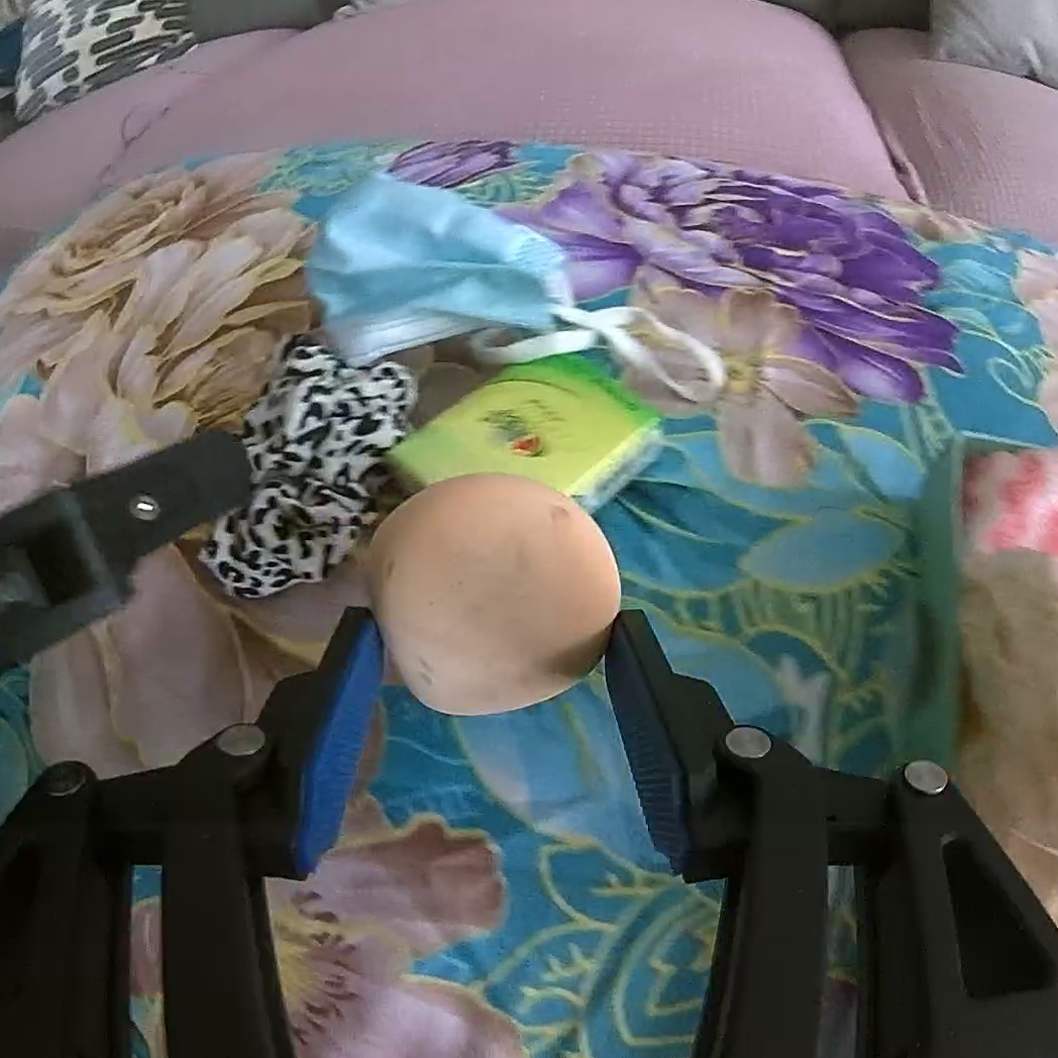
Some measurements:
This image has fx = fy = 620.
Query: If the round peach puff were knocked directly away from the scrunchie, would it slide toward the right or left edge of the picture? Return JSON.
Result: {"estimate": "right"}
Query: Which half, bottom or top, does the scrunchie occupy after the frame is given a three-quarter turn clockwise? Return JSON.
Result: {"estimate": "bottom"}
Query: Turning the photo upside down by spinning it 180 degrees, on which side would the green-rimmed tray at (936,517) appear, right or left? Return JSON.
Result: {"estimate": "left"}
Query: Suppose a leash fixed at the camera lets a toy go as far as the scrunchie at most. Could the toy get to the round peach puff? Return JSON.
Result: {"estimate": "yes"}
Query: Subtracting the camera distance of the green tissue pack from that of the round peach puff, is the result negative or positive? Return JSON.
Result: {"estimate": "negative"}
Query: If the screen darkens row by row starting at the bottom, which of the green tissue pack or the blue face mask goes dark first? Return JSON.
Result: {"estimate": "the green tissue pack"}
